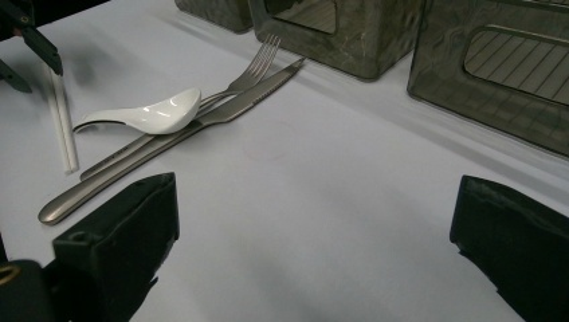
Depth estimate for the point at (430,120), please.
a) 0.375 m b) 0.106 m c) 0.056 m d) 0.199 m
d) 0.199 m
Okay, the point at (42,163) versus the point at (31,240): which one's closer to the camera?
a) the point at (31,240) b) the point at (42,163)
a) the point at (31,240)
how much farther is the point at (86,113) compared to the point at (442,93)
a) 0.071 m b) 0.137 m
a) 0.071 m
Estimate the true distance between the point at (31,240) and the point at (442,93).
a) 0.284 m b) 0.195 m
a) 0.284 m
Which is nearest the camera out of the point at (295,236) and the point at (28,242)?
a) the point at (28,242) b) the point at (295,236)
b) the point at (295,236)
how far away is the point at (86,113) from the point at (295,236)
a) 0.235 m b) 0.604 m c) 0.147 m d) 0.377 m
a) 0.235 m
